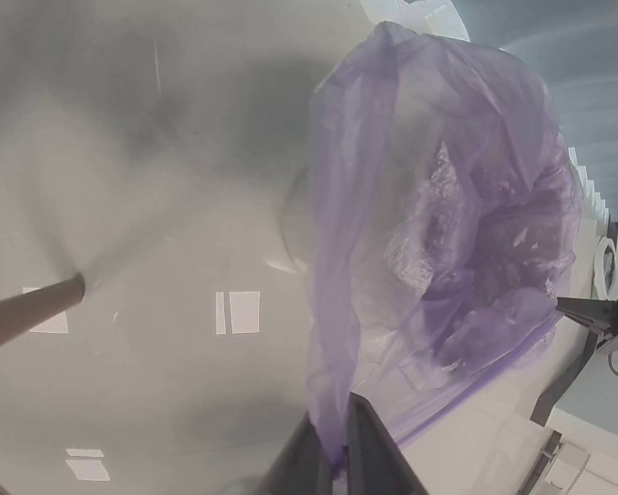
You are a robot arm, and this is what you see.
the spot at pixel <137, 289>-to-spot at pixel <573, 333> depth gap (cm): 69
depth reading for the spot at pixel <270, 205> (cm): 32
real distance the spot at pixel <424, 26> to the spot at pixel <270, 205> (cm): 44
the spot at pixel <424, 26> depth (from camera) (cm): 38
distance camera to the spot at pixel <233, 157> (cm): 30
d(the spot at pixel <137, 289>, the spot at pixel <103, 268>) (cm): 4
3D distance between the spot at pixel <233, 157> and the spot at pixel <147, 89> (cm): 13
